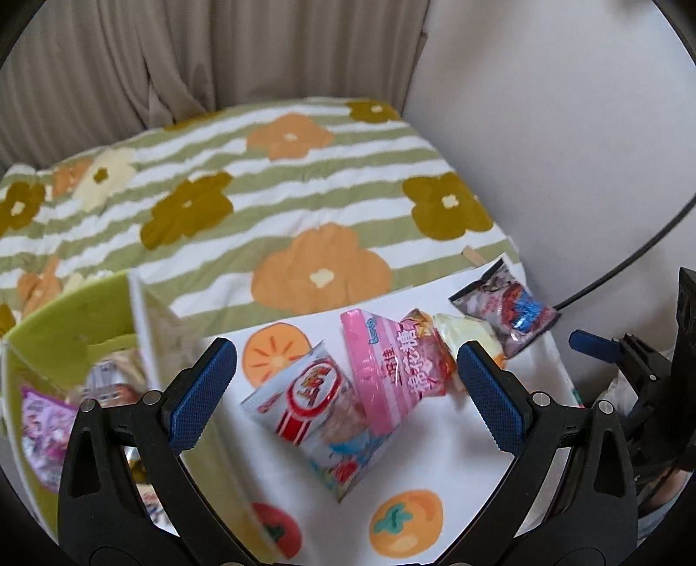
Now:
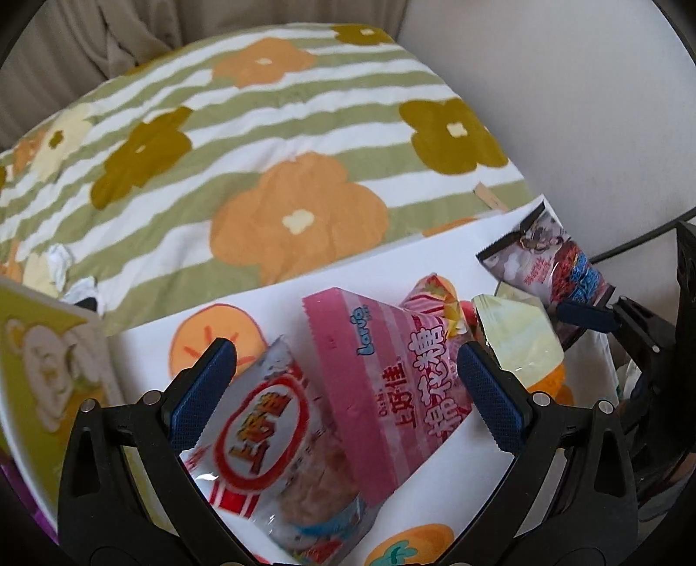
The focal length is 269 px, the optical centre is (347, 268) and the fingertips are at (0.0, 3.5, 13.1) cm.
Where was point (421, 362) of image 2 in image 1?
[403, 347]
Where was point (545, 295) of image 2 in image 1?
[495, 320]
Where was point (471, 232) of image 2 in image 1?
[448, 282]
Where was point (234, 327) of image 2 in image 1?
[290, 337]
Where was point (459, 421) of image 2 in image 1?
[429, 387]
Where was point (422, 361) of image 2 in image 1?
[404, 347]
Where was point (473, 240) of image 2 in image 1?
[449, 288]
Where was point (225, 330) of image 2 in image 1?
[283, 338]
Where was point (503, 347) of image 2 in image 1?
[451, 342]
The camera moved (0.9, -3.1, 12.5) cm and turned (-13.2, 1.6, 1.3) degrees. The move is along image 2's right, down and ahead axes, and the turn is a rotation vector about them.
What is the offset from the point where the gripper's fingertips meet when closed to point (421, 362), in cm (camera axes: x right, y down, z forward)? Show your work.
Same point in image 1: (403, 347)
Lens distortion: small
Without the rotation = (403, 347) rotated by (13.2, -1.6, -1.3) degrees = (394, 282)
Parallax in y = 282 - 362 = -80 px
Pixels from centre = 282 - 268 = 14 px
Depth = (focal length * move down - pixels from centre * move ahead) / parallax = (269 * (-3.1) - 14 * 12.5) / (-80) = (-833.9 - 175) / (-80) = -1008.9 / (-80) = 12.6 cm
Right of the camera ≈ 3.7 cm
Down from the camera ≈ 4.7 cm
Offset = (right, down, depth) - fingertips = (3.7, 4.7, 12.6) - (0.0, 3.5, 13.1) = (3.7, 1.2, -0.5) cm
Between the fingers? maybe
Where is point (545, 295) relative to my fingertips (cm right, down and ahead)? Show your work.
Same point in image 1: (495, 320)
Lens distortion: too large to triangulate
Estimated depth ≈ 17.7 cm
Right of the camera ≈ 16.4 cm
Down from the camera ≈ 2.2 cm
Offset = (right, down, depth) - fingertips = (16.4, 2.2, 17.7) - (0.0, 3.5, 13.1) = (16.4, -1.3, 4.6) cm
Between the fingers? no
